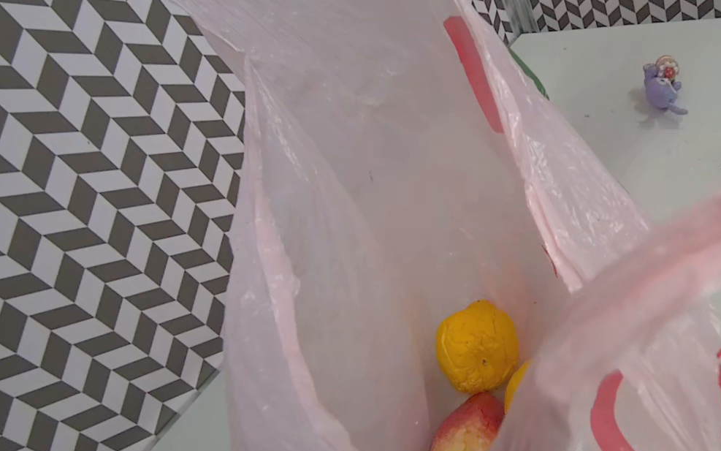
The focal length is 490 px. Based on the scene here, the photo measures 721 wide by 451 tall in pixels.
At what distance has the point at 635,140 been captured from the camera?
469 millimetres

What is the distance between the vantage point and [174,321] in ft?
1.941

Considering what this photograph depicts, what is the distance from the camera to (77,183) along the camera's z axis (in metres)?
0.533

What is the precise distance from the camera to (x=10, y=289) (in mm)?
519

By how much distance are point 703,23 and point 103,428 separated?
2.627ft

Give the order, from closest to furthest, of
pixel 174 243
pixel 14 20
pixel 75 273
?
pixel 14 20 < pixel 75 273 < pixel 174 243

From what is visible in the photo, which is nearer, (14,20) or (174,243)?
(14,20)

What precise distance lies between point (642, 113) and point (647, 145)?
0.057 m

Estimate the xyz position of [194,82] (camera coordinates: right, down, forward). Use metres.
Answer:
(-0.152, -0.134, 0.575)

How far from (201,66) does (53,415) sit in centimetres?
32.3

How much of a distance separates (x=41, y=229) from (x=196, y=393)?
0.673ft

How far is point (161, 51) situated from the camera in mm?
554

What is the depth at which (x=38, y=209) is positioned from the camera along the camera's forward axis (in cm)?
52.1

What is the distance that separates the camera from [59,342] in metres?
0.542

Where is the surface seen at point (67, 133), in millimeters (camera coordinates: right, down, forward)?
(-230, -73, 524)

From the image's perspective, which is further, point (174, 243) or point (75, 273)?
point (174, 243)

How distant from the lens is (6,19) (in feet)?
1.611

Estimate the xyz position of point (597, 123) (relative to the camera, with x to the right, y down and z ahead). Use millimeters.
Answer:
(275, -112, 520)

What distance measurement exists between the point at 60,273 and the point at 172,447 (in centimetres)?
17.4

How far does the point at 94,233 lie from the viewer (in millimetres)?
545

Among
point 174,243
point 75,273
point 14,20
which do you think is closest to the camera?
point 14,20

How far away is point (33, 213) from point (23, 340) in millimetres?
100
